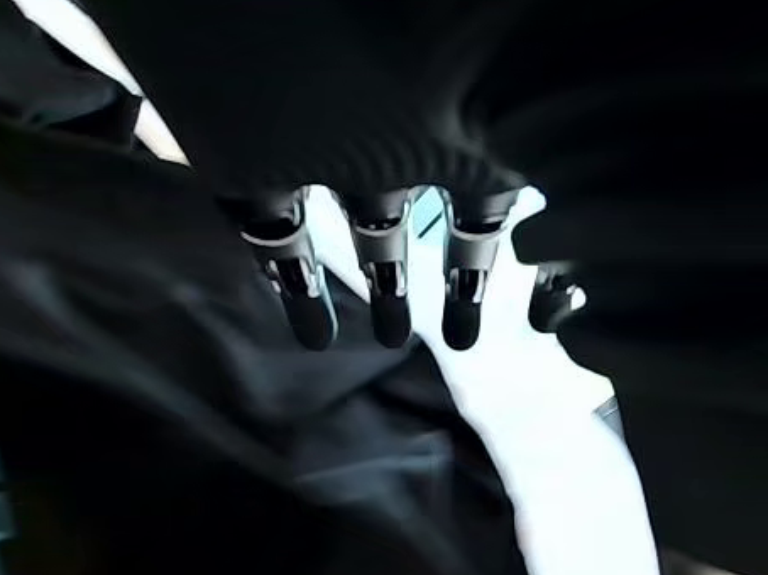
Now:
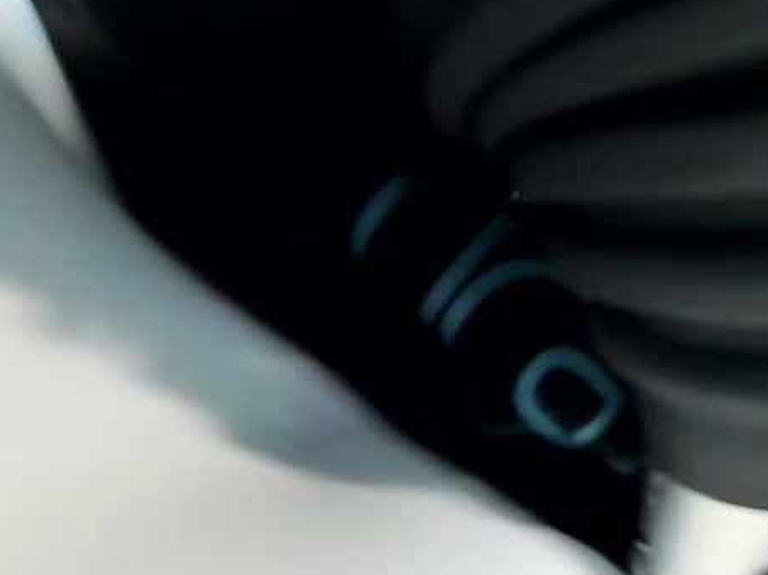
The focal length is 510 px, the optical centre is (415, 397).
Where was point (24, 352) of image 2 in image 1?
out of view
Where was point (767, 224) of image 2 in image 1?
on the gripper
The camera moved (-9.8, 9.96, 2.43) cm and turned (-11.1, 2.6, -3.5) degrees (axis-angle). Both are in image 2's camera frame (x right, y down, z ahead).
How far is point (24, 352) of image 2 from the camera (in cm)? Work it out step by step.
In image 1: out of view, so can't triangulate
Depth by eye ≈ 6.1 cm
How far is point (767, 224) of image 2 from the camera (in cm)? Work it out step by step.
In image 1: it moves with the camera, so can't triangulate
Depth by eye ≈ 4.2 cm
